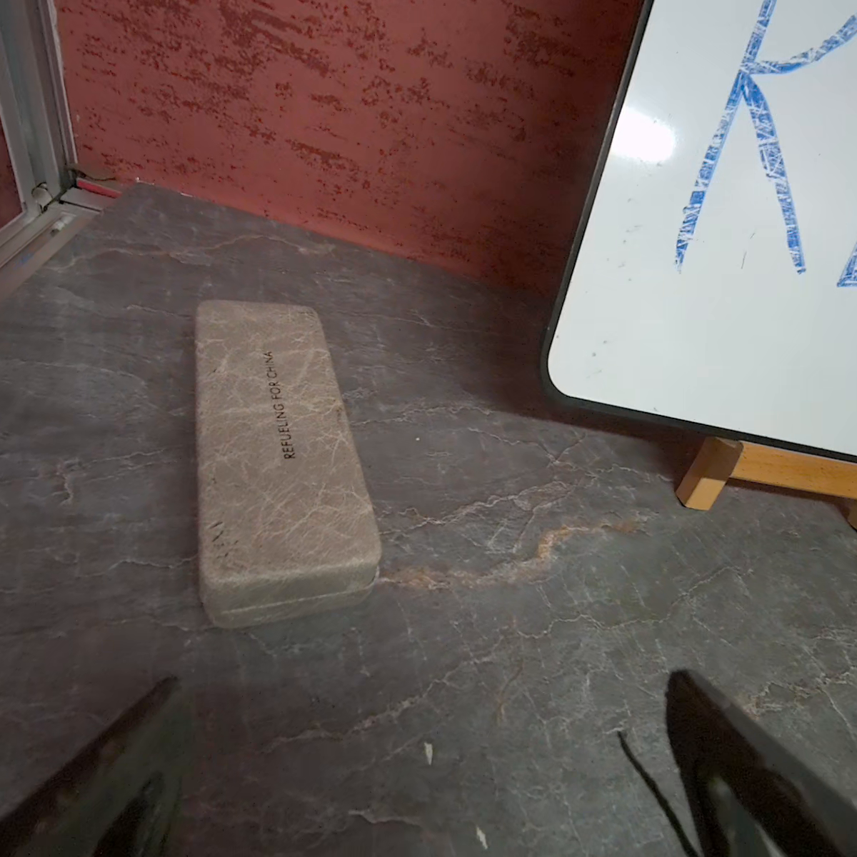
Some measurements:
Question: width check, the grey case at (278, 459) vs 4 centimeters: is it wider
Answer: yes

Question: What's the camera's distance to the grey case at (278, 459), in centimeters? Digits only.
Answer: 20

